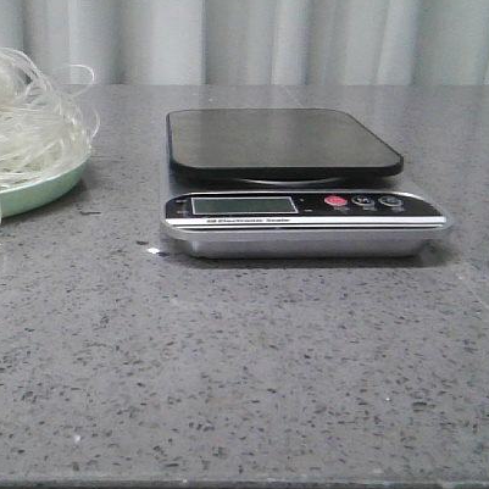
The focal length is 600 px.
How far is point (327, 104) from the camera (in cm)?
83.2
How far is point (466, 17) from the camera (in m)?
0.80
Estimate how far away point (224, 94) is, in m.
0.85
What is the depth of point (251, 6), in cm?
79.6
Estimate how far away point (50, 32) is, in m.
0.80
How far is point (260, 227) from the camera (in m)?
0.30
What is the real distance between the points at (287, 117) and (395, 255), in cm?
49.9
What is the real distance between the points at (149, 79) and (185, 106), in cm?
6.3
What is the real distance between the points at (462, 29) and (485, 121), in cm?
13.1
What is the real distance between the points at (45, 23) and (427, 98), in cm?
53.1
